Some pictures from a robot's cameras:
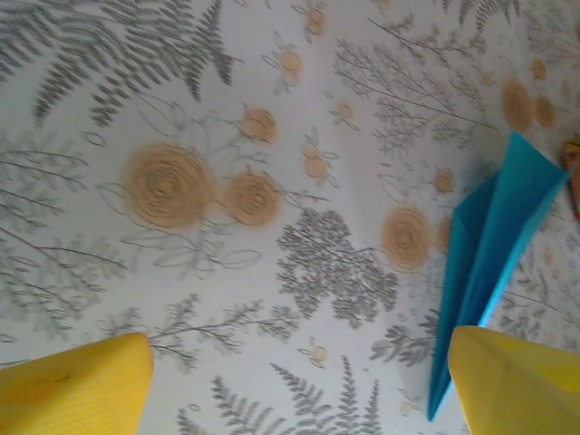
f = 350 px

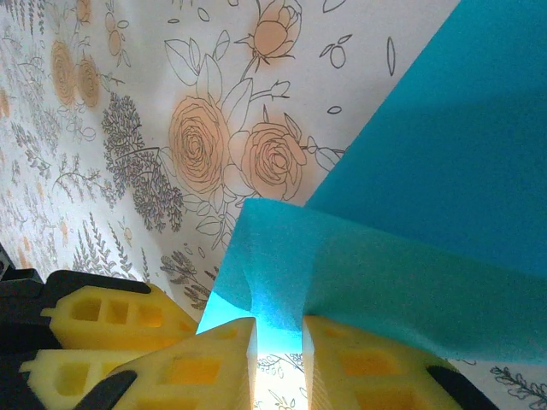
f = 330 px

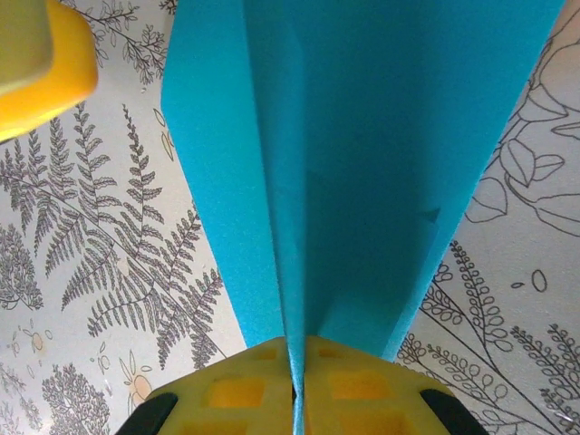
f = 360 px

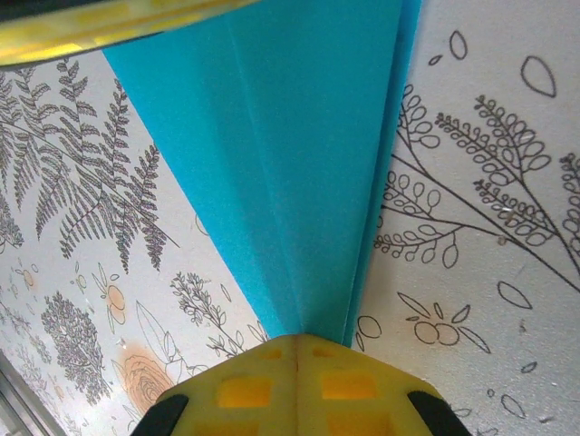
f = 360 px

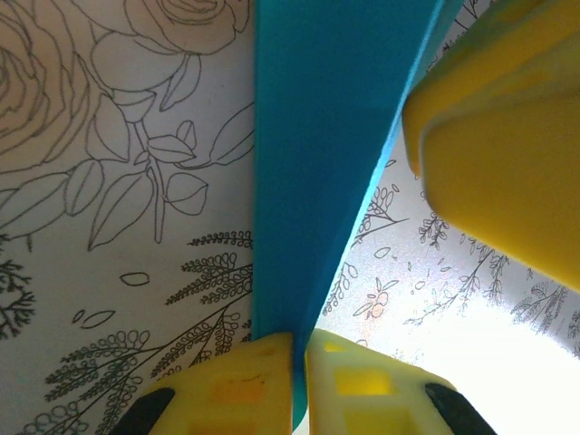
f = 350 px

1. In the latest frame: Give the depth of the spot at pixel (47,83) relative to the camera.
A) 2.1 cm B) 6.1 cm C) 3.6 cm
B) 6.1 cm
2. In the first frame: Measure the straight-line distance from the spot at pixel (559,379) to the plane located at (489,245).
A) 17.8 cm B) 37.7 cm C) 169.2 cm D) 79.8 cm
A) 17.8 cm
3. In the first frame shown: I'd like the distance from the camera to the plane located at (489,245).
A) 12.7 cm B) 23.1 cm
B) 23.1 cm
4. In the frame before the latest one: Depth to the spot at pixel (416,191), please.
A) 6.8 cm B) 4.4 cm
A) 6.8 cm
